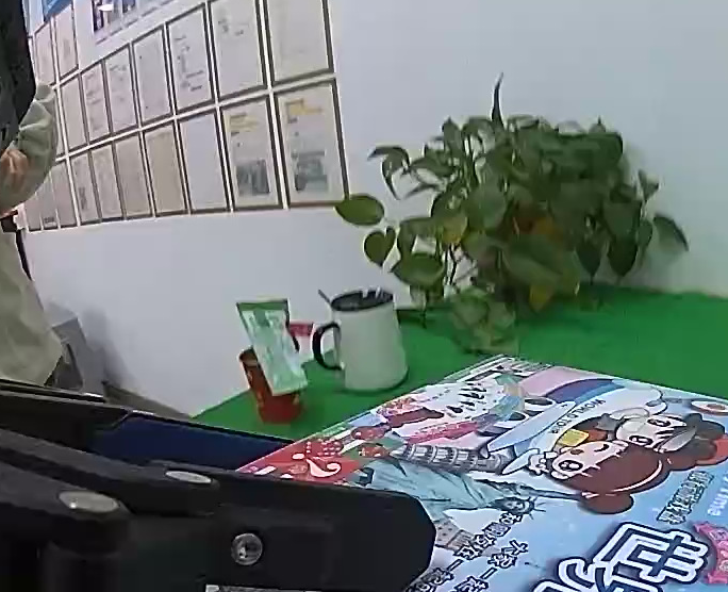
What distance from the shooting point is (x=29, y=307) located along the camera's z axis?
0.960m

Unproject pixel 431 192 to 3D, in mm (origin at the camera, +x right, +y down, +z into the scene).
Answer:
(137, -219, 1357)

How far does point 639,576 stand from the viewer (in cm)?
10.4

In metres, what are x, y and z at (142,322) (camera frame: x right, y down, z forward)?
(-0.939, 0.081, 2.663)

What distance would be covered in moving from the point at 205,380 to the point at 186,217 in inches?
24.66

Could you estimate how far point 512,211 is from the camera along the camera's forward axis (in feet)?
3.292

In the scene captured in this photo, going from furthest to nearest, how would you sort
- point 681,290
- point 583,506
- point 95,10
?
1. point 95,10
2. point 681,290
3. point 583,506

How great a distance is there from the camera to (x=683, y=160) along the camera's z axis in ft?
3.370

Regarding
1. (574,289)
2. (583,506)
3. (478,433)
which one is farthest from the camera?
(574,289)

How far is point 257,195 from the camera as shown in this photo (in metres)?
1.906

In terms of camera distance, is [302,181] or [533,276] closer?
[533,276]

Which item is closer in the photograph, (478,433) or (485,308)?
(478,433)

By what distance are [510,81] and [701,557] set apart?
48.95 inches

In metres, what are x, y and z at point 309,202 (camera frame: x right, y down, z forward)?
(-0.150, -0.253, 1.756)

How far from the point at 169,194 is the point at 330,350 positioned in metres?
1.553

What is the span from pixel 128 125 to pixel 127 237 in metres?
0.464

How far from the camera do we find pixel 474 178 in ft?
3.610

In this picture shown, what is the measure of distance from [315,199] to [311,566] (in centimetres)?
167.8

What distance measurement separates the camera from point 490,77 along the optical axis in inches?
49.71

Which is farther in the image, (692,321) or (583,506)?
(692,321)

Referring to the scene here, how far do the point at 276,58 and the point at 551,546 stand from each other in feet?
5.771

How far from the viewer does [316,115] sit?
1.650m

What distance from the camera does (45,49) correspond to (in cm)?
282.9
